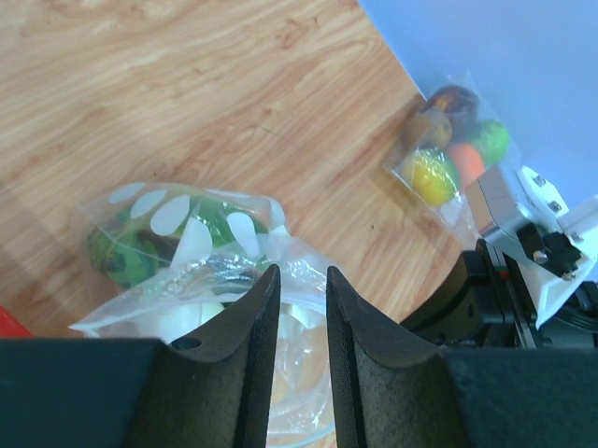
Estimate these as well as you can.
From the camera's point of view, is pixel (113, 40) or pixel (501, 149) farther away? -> pixel (501, 149)
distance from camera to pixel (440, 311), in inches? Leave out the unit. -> 9.0
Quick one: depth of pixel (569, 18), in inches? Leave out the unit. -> 18.2
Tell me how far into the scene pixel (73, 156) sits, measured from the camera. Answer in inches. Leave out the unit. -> 11.8
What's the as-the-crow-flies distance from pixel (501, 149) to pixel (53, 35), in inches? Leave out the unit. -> 22.1
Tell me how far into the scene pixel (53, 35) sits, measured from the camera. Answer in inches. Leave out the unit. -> 12.2
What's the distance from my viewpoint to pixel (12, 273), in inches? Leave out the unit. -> 10.3
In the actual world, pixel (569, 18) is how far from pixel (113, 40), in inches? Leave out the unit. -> 21.2
